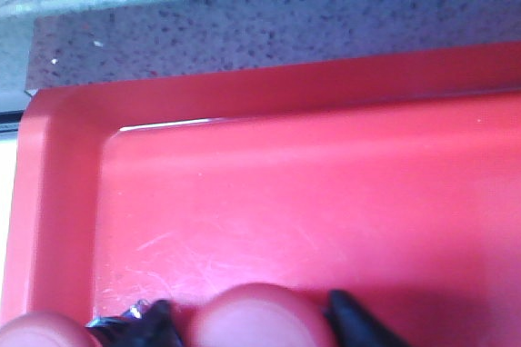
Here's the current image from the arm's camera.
the red tray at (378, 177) left-right relation to gripper - right
forward distance from fingertips along the approach axis to the red tray - 9 cm
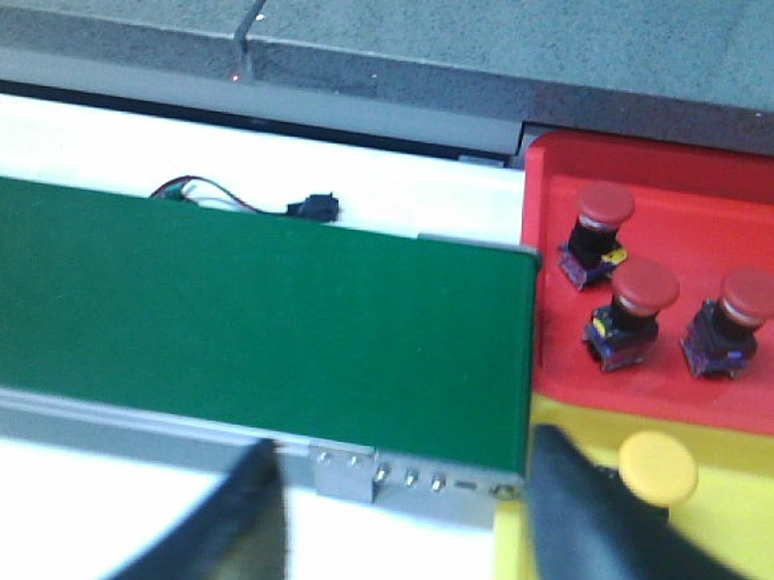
the yellow tray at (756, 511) left-right relation to gripper - right
forward distance from fingertips along the approach axis to the yellow tray - 22 cm
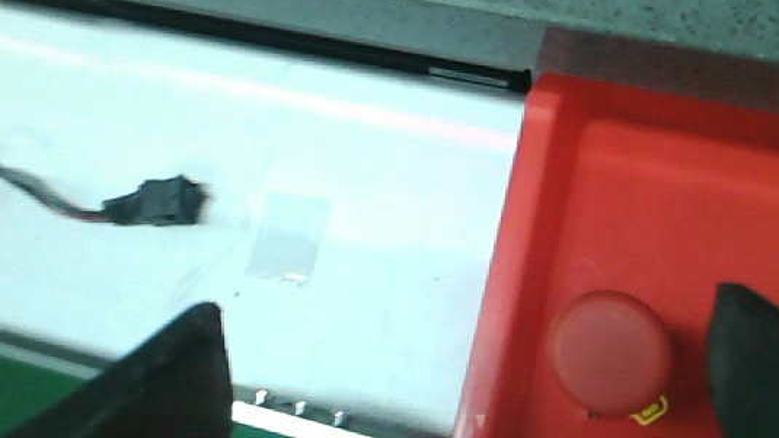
the red button left-right relation to gripper - right
forward distance from fingertips along the approach axis to the red button - 9 cm
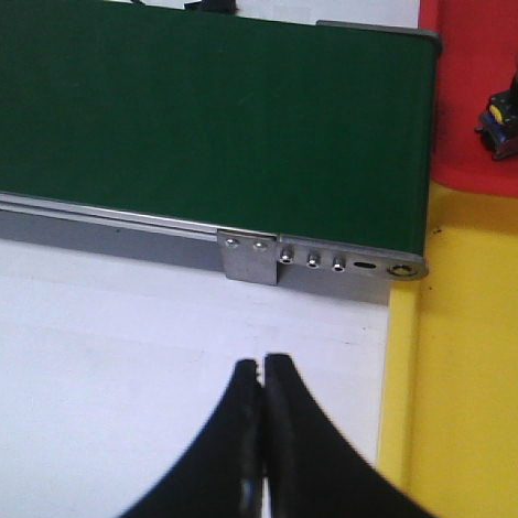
the small metal bracket at (248, 254) left-right relation to gripper - left
forward distance from fingertips along the approach axis to the small metal bracket at (248, 254) - 19 cm
